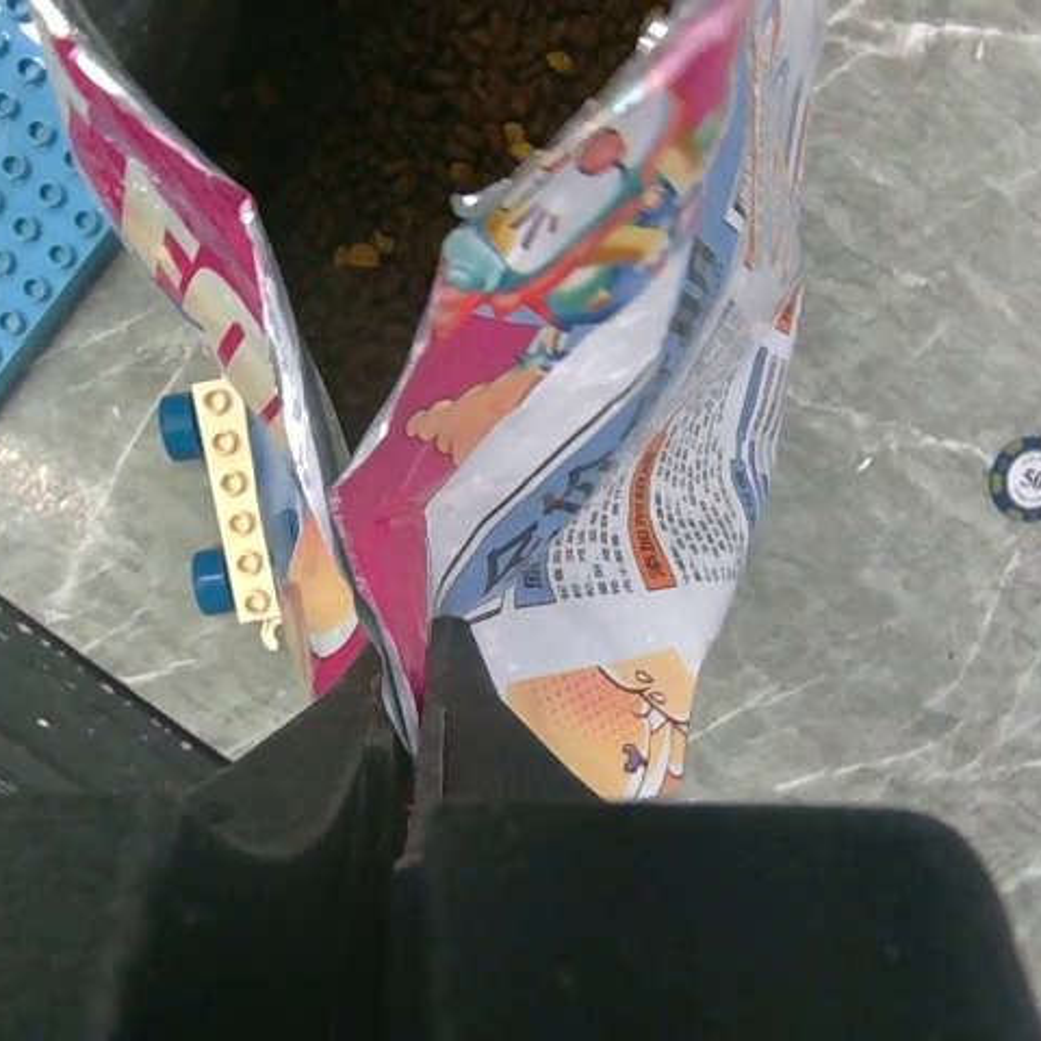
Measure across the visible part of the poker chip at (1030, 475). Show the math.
Physical size ~ 4.0 cm
Endpoints: (1030, 437), (1030, 521)
Size in pixels = 521 - 437 = 84 px
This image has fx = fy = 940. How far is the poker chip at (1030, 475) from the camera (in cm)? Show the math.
Depth = focal length * physical size / size in pixels = 940 * 4.0 / 84 = 44.8 cm
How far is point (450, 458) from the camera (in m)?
0.125
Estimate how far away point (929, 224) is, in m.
0.418
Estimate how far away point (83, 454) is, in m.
0.386
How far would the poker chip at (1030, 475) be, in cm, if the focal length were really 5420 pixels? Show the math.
Depth = focal length * physical size / size in pixels = 5420 * 4.0 / 84 = 258.1 cm
